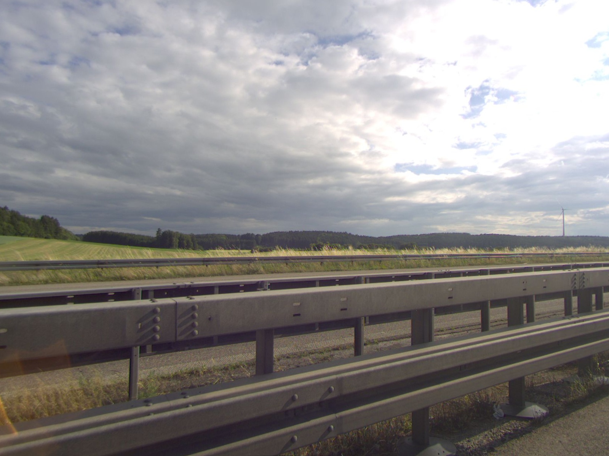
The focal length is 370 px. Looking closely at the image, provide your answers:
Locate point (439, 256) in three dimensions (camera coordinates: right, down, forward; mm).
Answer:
(8451, 1730, 23871)

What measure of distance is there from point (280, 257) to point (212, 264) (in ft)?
10.9

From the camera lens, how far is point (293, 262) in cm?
1822

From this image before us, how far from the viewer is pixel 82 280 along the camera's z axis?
485 inches

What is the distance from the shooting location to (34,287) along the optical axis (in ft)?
34.0

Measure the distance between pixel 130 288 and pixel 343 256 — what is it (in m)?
11.6

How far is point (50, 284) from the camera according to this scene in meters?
11.2

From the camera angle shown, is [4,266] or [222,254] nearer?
[4,266]

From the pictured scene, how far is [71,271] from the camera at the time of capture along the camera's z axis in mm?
13152

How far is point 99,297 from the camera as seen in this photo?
912 cm

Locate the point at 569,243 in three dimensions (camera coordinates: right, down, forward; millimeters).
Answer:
(24041, 1340, 34911)

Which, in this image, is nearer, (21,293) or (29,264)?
(21,293)

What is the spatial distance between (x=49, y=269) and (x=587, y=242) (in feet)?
133

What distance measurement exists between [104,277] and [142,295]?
4896 mm

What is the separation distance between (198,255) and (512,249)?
23034 mm

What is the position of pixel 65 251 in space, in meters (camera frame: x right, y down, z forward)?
(-9.06, 0.86, 13.91)

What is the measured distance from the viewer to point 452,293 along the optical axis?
436 inches

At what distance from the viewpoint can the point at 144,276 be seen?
1371cm

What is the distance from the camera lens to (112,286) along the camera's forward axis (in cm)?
1082

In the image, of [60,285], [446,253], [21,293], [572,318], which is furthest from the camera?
[446,253]

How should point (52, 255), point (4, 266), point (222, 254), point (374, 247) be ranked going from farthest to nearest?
point (374, 247)
point (222, 254)
point (52, 255)
point (4, 266)

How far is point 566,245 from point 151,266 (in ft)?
115

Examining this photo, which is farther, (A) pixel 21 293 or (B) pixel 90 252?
(B) pixel 90 252
